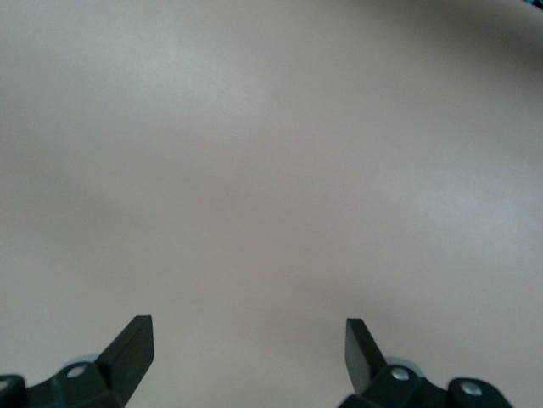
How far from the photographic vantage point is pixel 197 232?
0.542 meters

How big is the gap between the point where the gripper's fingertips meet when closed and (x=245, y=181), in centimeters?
38.1

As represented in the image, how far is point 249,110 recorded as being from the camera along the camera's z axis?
1.700 ft

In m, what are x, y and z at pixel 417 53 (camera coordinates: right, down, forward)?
(0.222, -0.234, 0.500)

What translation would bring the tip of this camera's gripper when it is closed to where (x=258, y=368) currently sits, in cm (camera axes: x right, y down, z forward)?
(-1.6, 22.2, 40.2)

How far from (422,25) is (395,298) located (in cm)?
43.3

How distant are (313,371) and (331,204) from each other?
0.948 ft

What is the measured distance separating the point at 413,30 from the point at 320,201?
0.297 metres

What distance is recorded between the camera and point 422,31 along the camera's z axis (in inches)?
19.54

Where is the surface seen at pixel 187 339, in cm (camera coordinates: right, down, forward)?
(-14.8, 23.1, 56.3)

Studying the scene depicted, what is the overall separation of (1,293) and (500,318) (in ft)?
2.789

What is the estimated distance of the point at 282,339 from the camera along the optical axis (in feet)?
1.831

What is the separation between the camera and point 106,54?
51.4 cm

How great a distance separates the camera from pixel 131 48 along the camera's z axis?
512 mm

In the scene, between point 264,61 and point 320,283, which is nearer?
point 264,61

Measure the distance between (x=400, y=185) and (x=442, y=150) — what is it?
8.5 cm

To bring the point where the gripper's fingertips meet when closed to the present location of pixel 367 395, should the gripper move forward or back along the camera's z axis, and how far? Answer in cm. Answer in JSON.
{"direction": "back", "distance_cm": 7.1}

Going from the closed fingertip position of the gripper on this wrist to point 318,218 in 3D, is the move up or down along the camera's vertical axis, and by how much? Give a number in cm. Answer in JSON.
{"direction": "up", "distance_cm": 3.9}

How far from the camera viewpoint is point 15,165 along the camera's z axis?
53.8 centimetres

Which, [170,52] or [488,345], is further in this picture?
[488,345]

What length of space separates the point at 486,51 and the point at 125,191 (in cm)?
60.8

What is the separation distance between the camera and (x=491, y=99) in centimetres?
50.5

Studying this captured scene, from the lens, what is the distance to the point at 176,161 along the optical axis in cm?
53.0

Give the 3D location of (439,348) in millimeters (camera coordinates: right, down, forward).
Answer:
(280, 243, 550)
